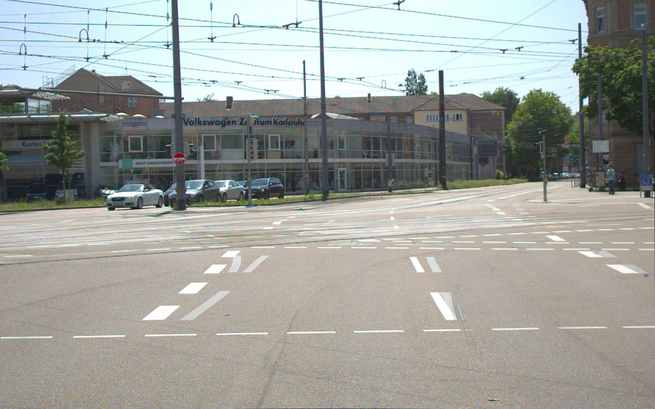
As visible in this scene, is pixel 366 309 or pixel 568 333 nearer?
pixel 568 333

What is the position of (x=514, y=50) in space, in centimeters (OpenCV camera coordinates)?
(625, -492, 3862)

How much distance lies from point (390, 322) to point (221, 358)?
2.96m

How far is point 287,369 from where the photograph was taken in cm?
959

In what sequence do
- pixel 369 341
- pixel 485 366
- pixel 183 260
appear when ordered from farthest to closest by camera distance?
pixel 183 260 > pixel 369 341 > pixel 485 366

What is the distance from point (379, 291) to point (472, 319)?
3.13 m

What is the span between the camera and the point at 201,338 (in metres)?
11.4

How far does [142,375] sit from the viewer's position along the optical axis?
9237 millimetres

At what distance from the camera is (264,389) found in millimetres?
8676

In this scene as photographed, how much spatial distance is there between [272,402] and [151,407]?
81 cm

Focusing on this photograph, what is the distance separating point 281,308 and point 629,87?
6849 cm

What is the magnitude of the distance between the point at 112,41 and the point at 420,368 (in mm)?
24772

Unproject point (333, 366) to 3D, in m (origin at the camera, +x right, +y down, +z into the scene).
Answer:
(0.07, 1.38, 9.77)

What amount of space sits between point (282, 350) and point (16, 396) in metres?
2.98

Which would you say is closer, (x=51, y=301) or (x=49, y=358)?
(x=49, y=358)

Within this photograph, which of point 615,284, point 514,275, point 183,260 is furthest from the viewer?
point 183,260

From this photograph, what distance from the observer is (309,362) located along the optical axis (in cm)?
991

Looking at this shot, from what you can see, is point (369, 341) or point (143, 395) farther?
point (369, 341)

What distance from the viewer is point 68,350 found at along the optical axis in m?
10.7

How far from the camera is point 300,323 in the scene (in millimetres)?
12547

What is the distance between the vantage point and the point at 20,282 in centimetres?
1714

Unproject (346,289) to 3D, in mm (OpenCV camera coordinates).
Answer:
(297, 1232, 16335)

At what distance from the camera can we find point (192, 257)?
21558mm
